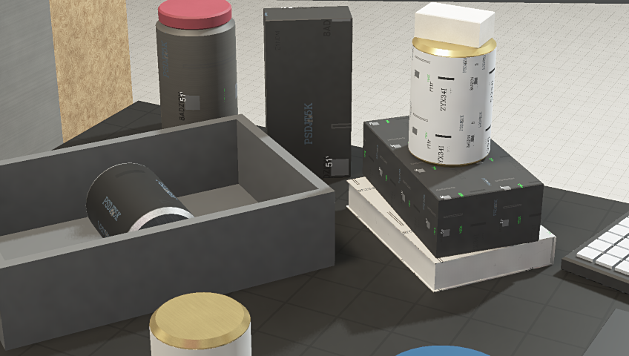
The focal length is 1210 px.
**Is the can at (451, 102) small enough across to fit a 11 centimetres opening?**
Yes.

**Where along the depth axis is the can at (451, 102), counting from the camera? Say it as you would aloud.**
One hundred five centimetres.

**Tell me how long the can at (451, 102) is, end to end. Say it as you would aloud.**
Eleven centimetres.

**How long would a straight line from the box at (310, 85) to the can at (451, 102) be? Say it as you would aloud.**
Twenty-one centimetres.

